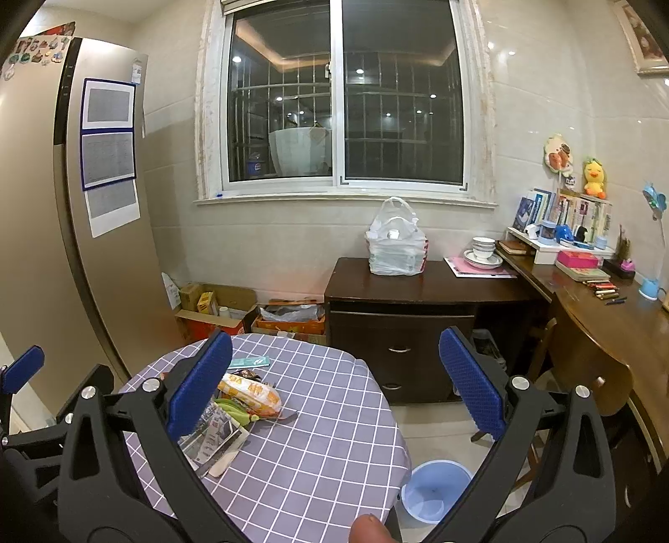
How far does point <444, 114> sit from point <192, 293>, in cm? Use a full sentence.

In the real scene, point <192, 293> and point <444, 114> are separated by 171.7 centimetres, point to point.

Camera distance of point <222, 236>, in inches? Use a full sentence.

The depth of point <222, 236> is 54.9 inches.

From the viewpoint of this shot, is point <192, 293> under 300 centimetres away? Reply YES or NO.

YES

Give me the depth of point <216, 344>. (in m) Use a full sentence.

The distance between the lens and point <216, 344> is 0.095 metres.

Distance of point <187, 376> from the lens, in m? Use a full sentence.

The range from the camera to point <187, 376> is 0.071 metres.

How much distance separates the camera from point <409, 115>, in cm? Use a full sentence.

In camera coordinates, point <409, 115> has a depth of 112.9 centimetres.

